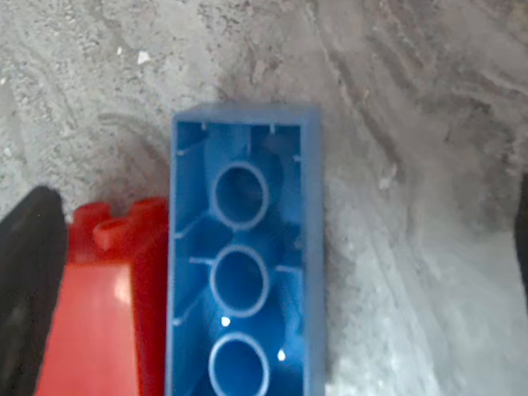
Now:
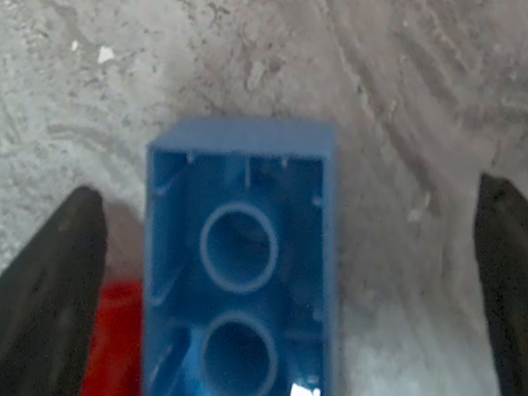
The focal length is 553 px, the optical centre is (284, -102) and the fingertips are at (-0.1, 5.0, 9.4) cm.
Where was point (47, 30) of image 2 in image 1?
[98, 39]
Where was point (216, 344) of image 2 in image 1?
[223, 269]
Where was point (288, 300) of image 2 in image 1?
[280, 238]
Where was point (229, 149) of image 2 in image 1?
[233, 120]
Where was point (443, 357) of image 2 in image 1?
[408, 298]
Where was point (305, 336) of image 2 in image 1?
[290, 263]
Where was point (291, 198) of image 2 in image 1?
[279, 156]
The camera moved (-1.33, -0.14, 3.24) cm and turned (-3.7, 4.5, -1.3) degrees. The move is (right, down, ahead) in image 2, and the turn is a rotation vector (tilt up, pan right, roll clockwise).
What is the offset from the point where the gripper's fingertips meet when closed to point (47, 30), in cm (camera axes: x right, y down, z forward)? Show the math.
Match in image 1: (98, 39)
Lens distortion: small, but non-square pixels can throw off triangulation
Depth by eye ~ 12.5 cm
Right of the camera ~ -5.3 cm
Down from the camera ~ 2.8 cm
From the fingertips = (right, down, depth) - fingertips = (-5.3, 2.8, 12.5) - (-0.1, 5.0, 9.4) = (-5.2, -2.2, 3.1) cm
If I closed now, would that point be between the fingertips? no
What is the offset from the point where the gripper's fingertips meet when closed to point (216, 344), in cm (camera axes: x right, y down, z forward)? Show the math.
Match in image 1: (223, 269)
Lens distortion: small
Corrected for the turn = (223, 269) rotated by (3.7, -4.5, 1.3) degrees = (174, 221)
Parallax in y = 221 - 344 = -123 px
Pixels from centre = 221 - (-102) = 323 px
Depth = (focal length * move down - pixels from centre * move ahead) / parallax = (553 * (-0.14) - 323 * 3.24) / (-123) = (-77.42 - 1046.52) / (-123) = -1123.94 / (-123) = 9.1 cm
Right of the camera ~ -1.1 cm
Down from the camera ~ 6.9 cm
From the fingertips = (right, down, depth) - fingertips = (-1.1, 6.9, 9.1) - (-0.1, 5.0, 9.4) = (-1.0, 1.9, -0.3) cm
If I closed now, would that point be between the fingertips? maybe
